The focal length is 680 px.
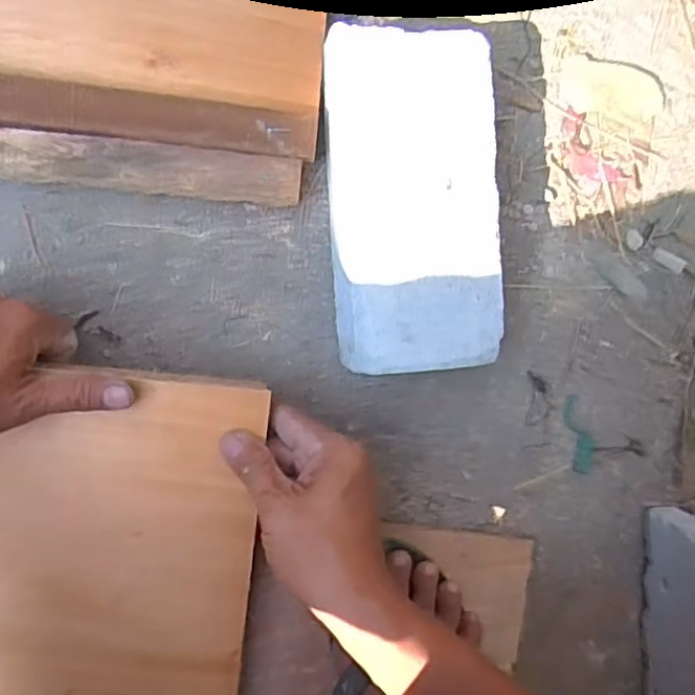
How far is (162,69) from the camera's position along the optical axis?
43.4 cm

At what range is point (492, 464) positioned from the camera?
50.9 cm

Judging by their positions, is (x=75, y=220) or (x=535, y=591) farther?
(x=535, y=591)

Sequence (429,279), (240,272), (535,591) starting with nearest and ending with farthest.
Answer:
(429,279) → (240,272) → (535,591)

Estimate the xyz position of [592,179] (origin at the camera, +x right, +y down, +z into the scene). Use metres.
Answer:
(0.181, -0.124, 0.500)

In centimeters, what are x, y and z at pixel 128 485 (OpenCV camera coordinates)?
(-13.3, 8.3, 41.2)

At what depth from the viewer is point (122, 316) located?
0.461 meters

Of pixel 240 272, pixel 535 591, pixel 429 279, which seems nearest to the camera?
pixel 429 279

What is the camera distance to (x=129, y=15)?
43.0cm

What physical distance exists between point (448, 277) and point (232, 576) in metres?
0.232

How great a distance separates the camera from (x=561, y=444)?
1.691 feet

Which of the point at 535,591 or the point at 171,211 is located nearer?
the point at 171,211

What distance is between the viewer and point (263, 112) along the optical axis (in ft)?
1.412

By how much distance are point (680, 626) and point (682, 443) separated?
0.133m

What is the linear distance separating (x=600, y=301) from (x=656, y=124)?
0.139 m

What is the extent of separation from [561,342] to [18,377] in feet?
1.203

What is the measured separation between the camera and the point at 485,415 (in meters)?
0.506

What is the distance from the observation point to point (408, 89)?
0.439m

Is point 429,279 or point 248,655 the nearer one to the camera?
point 429,279

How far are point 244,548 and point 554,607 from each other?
0.822 ft

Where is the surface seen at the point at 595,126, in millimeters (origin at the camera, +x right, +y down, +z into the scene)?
(182, -163, 500)

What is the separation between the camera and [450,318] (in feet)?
1.388

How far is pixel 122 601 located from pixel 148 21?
1.208 ft
